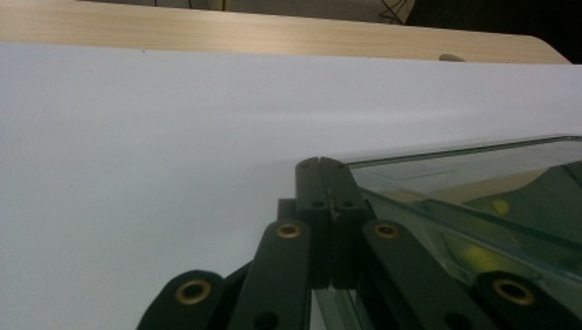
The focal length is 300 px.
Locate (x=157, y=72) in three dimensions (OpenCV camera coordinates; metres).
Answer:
(-0.097, -0.067, 0.214)

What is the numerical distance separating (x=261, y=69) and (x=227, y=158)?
0.308 feet

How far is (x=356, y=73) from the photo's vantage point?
270 mm

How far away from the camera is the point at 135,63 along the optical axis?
21.4 cm

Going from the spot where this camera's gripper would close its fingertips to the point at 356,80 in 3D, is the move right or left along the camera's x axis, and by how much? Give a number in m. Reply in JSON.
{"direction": "right", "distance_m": 0.048}

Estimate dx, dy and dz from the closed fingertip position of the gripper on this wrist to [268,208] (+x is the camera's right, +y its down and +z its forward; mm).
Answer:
(-23, 18, 61)

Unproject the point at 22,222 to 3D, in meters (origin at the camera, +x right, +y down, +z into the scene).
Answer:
(-0.127, 0.027, 0.140)

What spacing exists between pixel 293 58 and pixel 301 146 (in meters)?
0.097

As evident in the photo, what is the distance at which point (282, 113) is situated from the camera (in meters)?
0.220

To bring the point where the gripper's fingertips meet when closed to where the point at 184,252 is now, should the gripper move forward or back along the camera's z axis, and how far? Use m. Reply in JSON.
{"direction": "forward", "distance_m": 0.036}

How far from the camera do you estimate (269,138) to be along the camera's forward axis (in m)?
0.204

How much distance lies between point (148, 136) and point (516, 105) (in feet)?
1.147

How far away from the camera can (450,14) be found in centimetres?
115.4

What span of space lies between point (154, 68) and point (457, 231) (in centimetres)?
23.1

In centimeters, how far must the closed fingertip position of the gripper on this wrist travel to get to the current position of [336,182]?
1.4

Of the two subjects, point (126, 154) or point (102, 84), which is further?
point (102, 84)

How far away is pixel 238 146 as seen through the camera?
0.637 ft

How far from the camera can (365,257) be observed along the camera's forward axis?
0.069 meters

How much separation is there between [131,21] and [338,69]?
19.8 centimetres

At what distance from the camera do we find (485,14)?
106.0 centimetres

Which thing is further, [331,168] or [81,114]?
[81,114]

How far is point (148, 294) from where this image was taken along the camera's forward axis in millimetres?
135

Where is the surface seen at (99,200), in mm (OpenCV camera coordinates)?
(-100, 18, 154)

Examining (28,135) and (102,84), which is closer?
(28,135)

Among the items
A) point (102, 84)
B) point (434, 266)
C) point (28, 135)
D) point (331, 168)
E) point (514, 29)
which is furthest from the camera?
point (514, 29)

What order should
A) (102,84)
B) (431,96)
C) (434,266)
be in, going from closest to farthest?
(434,266) < (102,84) < (431,96)

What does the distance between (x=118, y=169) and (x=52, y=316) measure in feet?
0.243
